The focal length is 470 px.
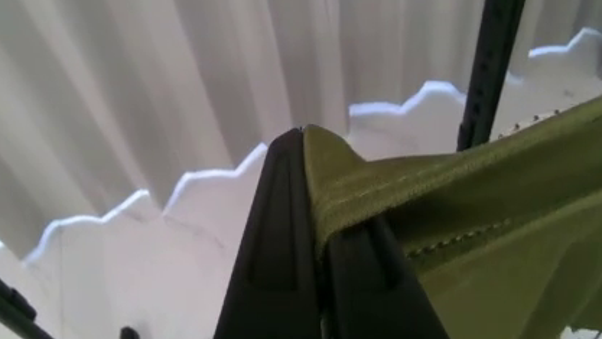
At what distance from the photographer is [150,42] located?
1.092 m

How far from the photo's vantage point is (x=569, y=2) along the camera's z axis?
4.961 ft

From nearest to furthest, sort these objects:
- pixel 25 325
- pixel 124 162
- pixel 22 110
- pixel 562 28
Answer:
pixel 25 325
pixel 22 110
pixel 124 162
pixel 562 28

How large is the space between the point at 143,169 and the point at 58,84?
0.321 meters

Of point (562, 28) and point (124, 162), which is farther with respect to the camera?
point (562, 28)

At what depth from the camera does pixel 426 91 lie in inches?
61.47

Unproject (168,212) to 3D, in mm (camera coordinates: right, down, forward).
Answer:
(-389, 128, 1352)

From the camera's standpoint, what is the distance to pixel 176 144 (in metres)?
1.317

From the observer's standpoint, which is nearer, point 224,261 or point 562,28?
point 224,261

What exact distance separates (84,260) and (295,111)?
72.7 cm

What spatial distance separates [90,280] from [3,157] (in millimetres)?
394

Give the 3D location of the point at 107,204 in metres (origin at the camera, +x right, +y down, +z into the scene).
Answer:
(-0.575, 0.104, 1.356)

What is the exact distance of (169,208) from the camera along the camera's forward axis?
1.362 m

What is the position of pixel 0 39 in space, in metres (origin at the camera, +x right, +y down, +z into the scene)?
(-0.646, -0.280, 0.950)

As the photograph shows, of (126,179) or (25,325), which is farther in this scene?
(126,179)

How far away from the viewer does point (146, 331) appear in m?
1.114

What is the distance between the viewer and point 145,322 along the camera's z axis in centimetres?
113.2

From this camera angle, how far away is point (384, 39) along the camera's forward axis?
4.409 ft

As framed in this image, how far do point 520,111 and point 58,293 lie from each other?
1.444 meters

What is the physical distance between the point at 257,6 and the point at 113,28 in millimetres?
340

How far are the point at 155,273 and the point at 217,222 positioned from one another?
0.706 ft

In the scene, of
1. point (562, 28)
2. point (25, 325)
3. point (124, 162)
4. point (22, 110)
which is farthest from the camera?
point (562, 28)

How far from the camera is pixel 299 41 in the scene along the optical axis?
1225 mm
